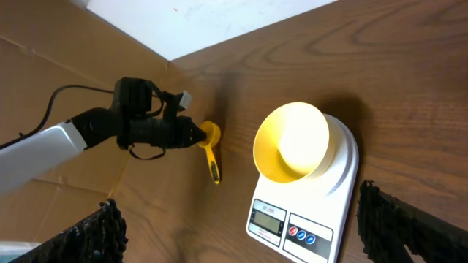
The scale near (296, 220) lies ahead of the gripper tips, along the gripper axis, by 18.7 cm.
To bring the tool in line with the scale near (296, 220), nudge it right.
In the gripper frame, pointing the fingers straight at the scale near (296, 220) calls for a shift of 9.3 cm to the right and 19.0 cm down.
